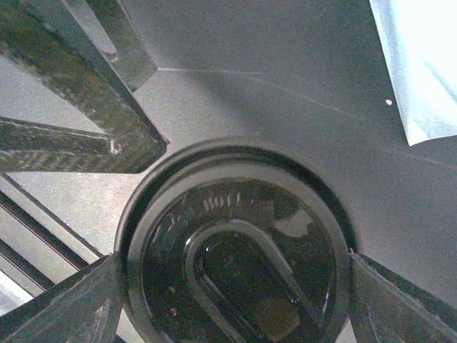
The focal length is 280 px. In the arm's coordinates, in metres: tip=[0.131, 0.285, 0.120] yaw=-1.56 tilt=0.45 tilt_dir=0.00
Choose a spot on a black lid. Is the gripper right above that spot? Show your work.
Black lid: at (214, 206)
Where the gripper would land: (233, 269)
Gap right in the image ≈ -0.006 m
Gap up in the image ≈ 0.023 m
Image right, in the arm's axes = (cos(yaw), sin(yaw)) = (cos(-1.56), sin(-1.56)) = (0.011, -1.000)
Image up, in the arm's axes = (-sin(yaw), cos(yaw)) = (1.000, 0.011)
Move = gap right × image right + gap up × image up = -0.006 × (0.011, -1.000) + 0.023 × (1.000, 0.011) = (0.023, 0.006) m
New position = tip + move = (0.131, 0.285) + (0.023, 0.006) = (0.154, 0.291) m
Distance to move = √(0.023² + 0.006²) = 0.024 m
Lined up (within 0.02 m)? 0.024 ≥ 0.02, so no
